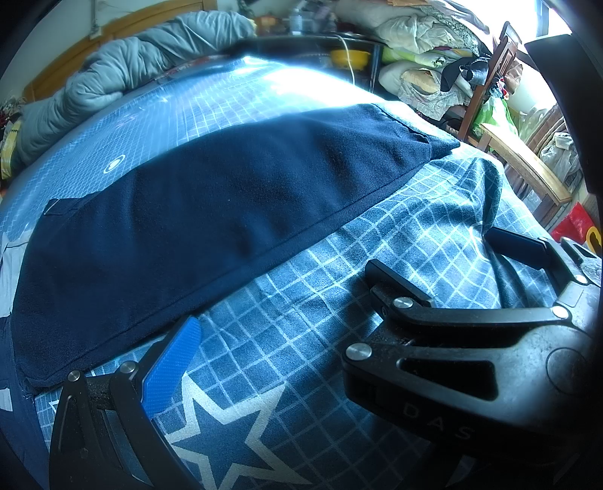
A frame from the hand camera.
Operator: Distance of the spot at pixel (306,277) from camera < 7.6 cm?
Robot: no
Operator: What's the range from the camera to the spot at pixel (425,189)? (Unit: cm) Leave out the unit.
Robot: 15.8
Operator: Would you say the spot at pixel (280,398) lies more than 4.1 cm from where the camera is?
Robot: yes
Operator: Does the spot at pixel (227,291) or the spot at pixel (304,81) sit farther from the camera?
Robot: spot at pixel (304,81)
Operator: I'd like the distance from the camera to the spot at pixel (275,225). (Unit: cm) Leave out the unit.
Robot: 14.1
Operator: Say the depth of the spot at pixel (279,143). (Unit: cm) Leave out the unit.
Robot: 17.1
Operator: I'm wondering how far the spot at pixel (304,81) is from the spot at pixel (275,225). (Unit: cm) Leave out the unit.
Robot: 33.6
